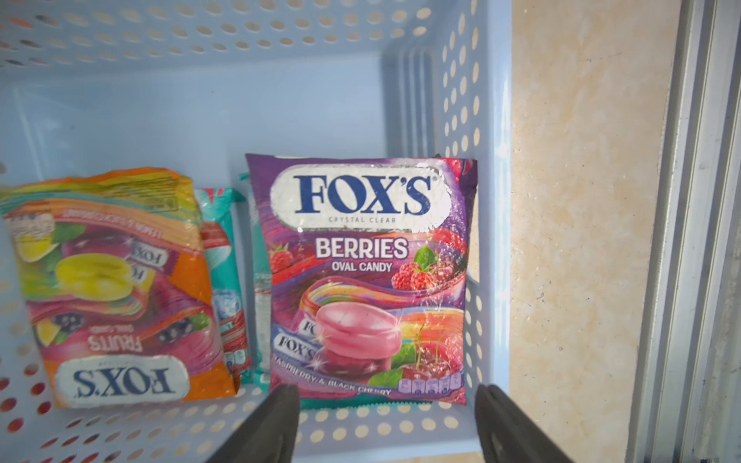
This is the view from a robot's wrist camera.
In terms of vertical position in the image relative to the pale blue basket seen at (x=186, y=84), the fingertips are further down.
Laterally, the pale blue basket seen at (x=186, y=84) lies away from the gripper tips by 5.4 inches to the left.
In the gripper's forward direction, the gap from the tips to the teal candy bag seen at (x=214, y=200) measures 4.3 inches.
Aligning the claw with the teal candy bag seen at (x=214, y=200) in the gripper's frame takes 4.5 inches to the left and 1.3 inches up.
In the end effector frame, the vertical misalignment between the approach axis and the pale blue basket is 4.0 inches up.
